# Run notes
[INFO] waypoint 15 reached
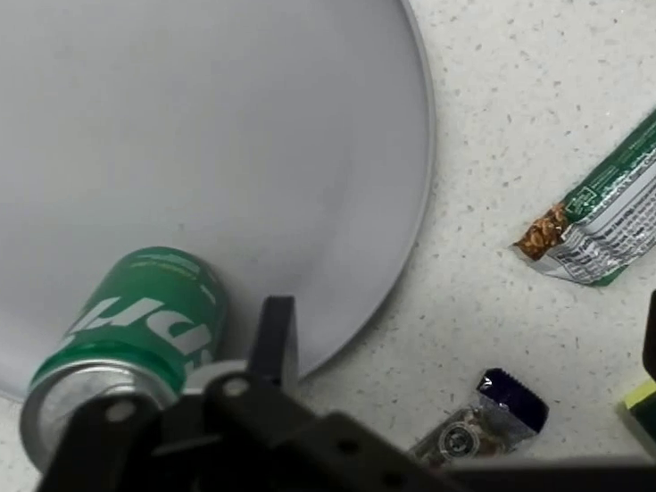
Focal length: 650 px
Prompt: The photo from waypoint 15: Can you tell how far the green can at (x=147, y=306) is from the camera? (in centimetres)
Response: 24.2 centimetres

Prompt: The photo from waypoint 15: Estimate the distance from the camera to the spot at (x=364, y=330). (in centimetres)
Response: 32.6 centimetres

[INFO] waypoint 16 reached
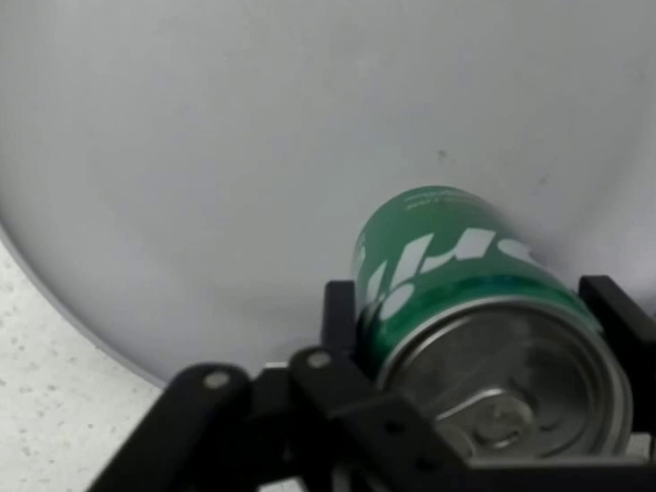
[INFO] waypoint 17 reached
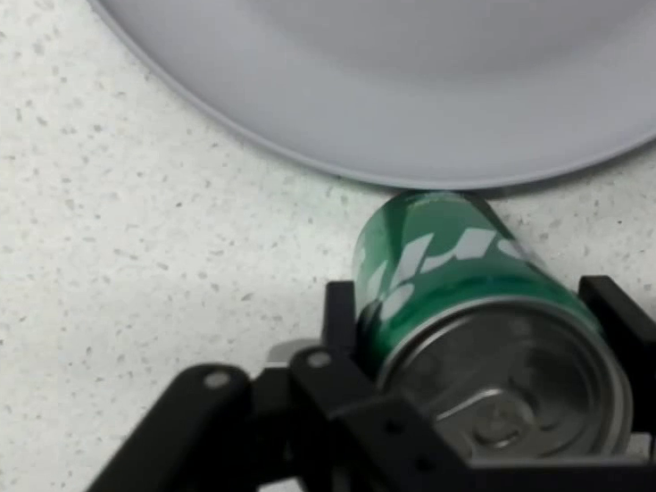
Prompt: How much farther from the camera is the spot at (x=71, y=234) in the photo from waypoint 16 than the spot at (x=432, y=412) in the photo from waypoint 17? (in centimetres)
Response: 8.8 centimetres

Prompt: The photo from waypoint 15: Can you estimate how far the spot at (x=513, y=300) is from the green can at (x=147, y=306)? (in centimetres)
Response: 18.0 centimetres

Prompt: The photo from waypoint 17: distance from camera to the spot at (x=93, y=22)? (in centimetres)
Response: 21.6 centimetres

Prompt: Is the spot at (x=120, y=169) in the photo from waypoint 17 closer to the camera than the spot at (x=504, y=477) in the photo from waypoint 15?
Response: no

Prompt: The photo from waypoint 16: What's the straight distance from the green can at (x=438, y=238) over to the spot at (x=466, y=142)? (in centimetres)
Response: 6.7 centimetres

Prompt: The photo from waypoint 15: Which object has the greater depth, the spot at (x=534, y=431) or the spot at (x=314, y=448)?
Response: the spot at (x=534, y=431)

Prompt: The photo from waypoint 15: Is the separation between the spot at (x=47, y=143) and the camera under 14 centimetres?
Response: no

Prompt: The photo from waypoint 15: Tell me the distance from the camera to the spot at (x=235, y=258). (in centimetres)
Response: 30.8 centimetres

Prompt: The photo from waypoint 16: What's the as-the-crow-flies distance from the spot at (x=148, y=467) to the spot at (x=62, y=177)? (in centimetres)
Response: 15.4 centimetres

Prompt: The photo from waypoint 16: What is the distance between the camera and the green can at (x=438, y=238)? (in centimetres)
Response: 16.7 centimetres

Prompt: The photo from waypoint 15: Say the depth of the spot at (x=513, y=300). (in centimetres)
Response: 32.5 centimetres

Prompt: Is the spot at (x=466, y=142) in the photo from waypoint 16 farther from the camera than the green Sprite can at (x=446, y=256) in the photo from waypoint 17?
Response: yes

